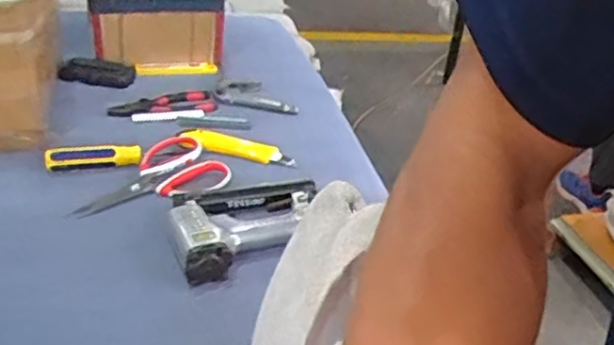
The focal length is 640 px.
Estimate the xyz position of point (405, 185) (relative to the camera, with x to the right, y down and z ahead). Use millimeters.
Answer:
(44, 6, 290)

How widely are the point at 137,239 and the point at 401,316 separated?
1.555 feet

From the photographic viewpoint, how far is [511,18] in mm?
267

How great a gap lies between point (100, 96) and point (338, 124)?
1.202ft

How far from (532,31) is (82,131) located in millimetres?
747

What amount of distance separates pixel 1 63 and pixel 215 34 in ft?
1.211

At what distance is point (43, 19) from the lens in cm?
75.3

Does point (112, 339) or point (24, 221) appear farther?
point (24, 221)

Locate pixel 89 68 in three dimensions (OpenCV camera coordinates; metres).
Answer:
(-0.335, -0.161, 0.991)

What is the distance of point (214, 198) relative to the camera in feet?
2.479

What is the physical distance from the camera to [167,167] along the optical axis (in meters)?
0.815

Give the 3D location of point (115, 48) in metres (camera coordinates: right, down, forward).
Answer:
(-0.309, -0.200, 1.036)

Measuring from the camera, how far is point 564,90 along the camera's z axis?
25.9 cm

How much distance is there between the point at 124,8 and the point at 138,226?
472 mm

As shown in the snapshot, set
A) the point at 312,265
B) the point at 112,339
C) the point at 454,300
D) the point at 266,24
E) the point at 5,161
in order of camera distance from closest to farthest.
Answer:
the point at 454,300 → the point at 312,265 → the point at 112,339 → the point at 5,161 → the point at 266,24

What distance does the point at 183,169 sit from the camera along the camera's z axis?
2.686ft

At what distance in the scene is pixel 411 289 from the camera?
25.3cm

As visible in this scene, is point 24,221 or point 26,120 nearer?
point 24,221

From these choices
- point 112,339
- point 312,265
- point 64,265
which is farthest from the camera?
point 64,265

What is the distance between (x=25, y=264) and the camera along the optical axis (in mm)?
655

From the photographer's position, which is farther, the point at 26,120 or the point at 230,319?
the point at 26,120

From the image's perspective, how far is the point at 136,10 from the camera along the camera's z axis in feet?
3.413

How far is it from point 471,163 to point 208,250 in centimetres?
42.3
